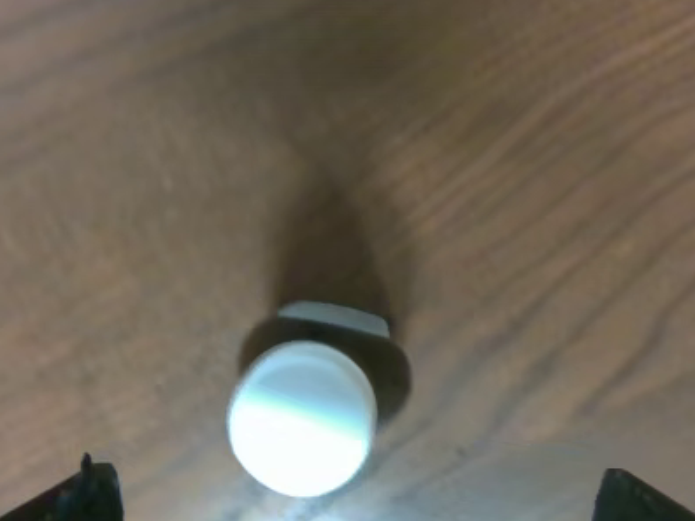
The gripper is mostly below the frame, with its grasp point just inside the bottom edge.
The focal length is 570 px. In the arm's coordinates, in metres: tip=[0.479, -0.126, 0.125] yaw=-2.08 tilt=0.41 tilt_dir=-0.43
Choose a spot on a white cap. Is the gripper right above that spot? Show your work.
White cap: pixel (304, 402)
Where the gripper would land: (360, 464)
Error right in the picture: about -0.012 m
Error up in the picture: about 0.014 m
Picture right, in the arm's axes = (cos(yaw), sin(yaw)) = (cos(-2.08), sin(-2.08)) = (-0.487, -0.873)
Picture up, in the arm's axes = (-sin(yaw), cos(yaw)) = (0.873, -0.487)
Move = error right * picture right + error up * picture up = -0.012 * (-0.487, -0.873) + 0.014 * (0.873, -0.487) = (0.018, 0.004) m
Goal = tip + move = (0.479, -0.126) + (0.018, 0.004) = (0.497, -0.122) m
Distance to move = sqrt(0.018^2 + 0.004^2) = 0.018 m
Lined up (within 0.02 m)? 0.018 < 0.02, so yes
